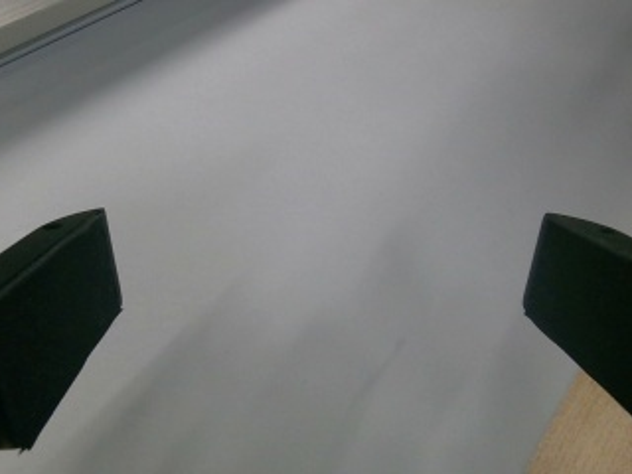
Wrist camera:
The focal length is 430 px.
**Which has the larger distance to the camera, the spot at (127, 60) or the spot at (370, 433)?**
the spot at (127, 60)

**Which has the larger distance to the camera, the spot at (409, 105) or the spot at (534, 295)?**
the spot at (409, 105)

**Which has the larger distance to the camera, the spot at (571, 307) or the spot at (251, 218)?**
the spot at (251, 218)

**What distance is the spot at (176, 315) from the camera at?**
127 mm

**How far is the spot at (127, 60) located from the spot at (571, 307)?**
189 mm

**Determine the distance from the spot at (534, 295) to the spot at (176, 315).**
95 mm

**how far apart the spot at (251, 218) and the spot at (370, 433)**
77 mm

